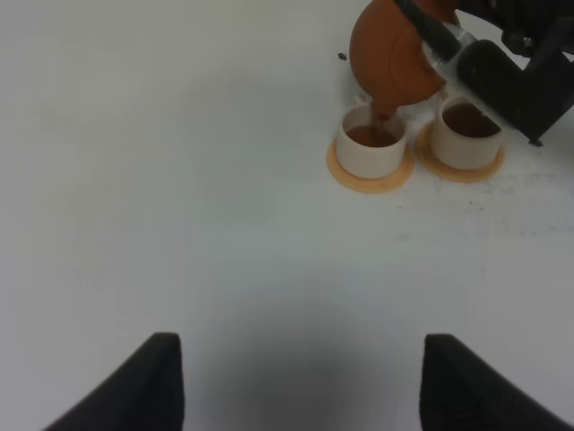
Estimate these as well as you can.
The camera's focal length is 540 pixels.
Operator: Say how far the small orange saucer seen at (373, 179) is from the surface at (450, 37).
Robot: 14.8 cm
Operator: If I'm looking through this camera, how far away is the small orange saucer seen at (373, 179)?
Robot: 43.8 cm
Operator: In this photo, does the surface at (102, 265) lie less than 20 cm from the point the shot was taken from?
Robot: no
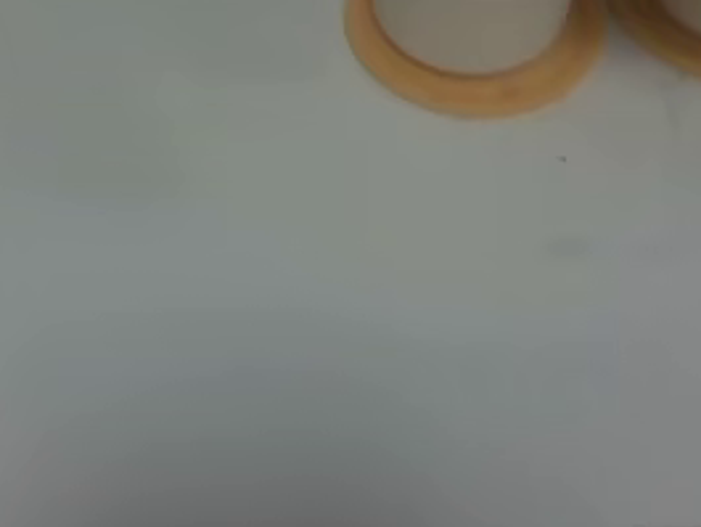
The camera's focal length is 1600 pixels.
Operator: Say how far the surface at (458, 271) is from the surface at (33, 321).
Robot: 10.9 cm
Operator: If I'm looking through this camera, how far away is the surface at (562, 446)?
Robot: 38.7 cm
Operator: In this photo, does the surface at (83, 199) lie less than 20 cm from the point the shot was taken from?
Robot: no
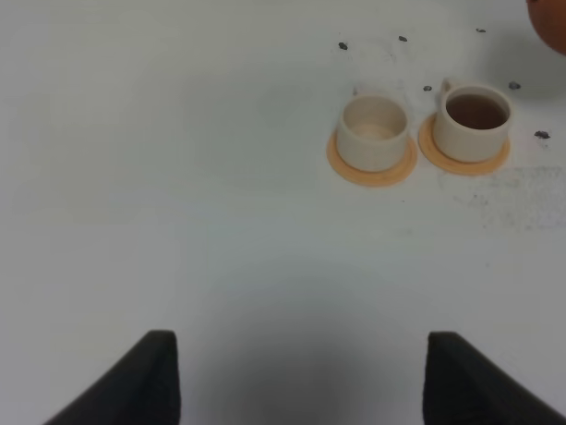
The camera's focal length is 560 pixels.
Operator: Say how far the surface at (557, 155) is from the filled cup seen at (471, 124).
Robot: 7.5 cm
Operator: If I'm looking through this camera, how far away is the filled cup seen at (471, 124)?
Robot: 45.2 cm
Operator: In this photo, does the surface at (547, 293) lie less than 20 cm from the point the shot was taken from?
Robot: no
